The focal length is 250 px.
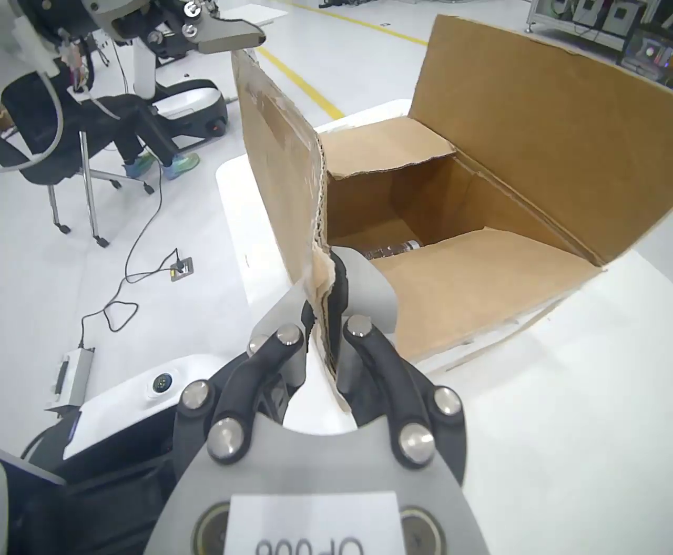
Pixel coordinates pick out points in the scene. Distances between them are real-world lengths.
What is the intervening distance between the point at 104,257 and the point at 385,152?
5.735ft

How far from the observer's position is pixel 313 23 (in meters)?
3.281

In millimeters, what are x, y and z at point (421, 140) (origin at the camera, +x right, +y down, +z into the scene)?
(116, -161, 306)

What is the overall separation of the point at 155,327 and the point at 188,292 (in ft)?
0.656

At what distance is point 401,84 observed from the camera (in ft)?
6.589

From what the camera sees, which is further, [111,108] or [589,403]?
[111,108]

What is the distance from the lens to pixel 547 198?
0.703 feet

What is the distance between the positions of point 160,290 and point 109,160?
1.616 meters

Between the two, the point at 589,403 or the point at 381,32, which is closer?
the point at 589,403

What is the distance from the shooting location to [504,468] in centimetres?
25.2

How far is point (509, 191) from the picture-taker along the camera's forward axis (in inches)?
9.58

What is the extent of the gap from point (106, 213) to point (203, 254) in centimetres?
94.3

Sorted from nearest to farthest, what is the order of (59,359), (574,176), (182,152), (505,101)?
(574,176) → (505,101) → (59,359) → (182,152)

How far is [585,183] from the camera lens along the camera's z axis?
185 mm

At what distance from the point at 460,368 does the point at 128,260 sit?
1.647m

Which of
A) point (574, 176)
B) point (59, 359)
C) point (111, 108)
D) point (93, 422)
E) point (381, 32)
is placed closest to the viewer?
point (574, 176)

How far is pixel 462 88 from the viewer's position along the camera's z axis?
26.7 cm

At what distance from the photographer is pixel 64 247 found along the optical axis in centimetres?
151.1

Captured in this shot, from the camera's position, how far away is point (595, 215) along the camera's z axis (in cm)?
18.3

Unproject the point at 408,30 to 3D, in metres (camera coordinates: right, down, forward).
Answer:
(0.926, -2.742, 2.682)

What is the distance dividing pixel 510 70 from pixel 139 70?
7.334 ft

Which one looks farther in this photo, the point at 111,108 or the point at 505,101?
the point at 111,108

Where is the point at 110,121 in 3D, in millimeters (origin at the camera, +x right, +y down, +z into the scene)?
(-1213, -835, 1330)
